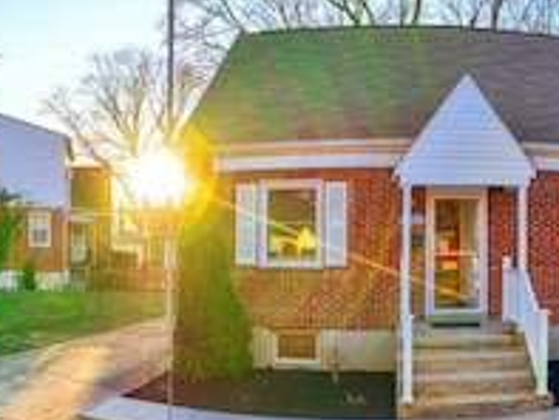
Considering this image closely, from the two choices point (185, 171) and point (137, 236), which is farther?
point (137, 236)

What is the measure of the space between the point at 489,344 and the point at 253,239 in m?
4.11

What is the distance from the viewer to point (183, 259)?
430 inches

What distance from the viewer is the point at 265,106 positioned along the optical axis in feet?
41.8

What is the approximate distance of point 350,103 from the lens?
1229cm

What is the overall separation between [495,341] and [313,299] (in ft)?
9.53

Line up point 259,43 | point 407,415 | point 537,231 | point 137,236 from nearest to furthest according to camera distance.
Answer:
point 407,415 < point 537,231 < point 259,43 < point 137,236

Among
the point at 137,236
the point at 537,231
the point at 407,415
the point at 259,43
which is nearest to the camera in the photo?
the point at 407,415

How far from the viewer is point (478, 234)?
11.7m

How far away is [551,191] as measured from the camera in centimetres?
1184

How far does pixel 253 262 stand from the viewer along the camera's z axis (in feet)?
38.7

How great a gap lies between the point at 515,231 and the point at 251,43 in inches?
268

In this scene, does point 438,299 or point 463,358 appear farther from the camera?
point 438,299

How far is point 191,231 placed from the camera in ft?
36.4

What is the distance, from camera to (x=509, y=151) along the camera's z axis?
34.2ft

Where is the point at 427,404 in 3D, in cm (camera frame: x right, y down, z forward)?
(187, 244, 875)

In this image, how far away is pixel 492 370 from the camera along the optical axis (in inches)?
382

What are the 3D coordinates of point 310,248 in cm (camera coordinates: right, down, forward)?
(55, 64, 1164)

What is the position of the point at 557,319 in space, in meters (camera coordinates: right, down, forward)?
(4.72, 1.85, 11.72)

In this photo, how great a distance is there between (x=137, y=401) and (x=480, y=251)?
587cm

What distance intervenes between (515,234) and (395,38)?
491 centimetres

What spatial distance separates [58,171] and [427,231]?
19.7m

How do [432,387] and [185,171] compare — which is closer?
[432,387]
